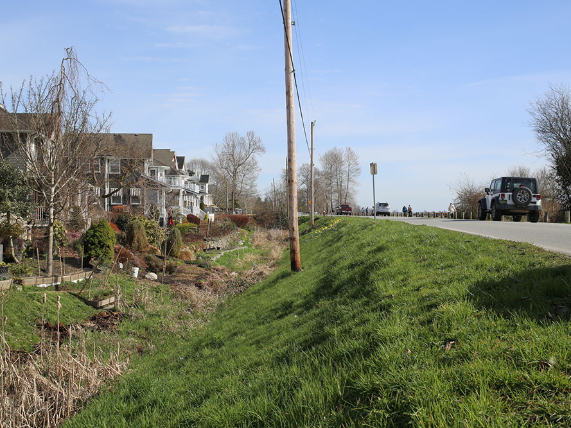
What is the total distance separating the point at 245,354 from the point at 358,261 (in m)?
4.05

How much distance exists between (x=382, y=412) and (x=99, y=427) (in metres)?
3.40

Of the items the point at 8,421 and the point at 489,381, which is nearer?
the point at 489,381

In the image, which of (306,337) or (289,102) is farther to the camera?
(289,102)

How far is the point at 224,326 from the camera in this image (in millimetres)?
9289

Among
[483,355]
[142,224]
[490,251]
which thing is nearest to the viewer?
[483,355]

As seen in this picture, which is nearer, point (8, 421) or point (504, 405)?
point (504, 405)

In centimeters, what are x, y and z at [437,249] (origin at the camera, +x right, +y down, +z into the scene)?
(282, 65, 829)

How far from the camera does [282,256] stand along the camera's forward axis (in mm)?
22078

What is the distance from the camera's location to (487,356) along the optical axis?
3752 mm

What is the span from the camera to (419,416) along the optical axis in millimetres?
3198

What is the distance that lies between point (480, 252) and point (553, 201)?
30911 mm

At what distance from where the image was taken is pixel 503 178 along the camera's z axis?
20909 mm

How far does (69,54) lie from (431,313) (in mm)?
12218

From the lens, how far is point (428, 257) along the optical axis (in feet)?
25.7

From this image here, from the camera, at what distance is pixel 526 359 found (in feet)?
11.7

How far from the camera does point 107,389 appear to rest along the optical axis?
624 centimetres

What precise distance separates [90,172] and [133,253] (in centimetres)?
576

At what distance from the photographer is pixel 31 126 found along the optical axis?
40.3 feet

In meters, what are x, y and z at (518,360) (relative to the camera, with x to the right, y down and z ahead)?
(1.86, 1.17, 3.58)

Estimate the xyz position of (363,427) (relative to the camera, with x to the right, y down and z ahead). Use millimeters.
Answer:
(594, 1619, 3388)

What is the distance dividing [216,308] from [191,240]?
48.2 ft

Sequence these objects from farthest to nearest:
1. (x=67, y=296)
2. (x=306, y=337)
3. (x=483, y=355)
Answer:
1. (x=67, y=296)
2. (x=306, y=337)
3. (x=483, y=355)
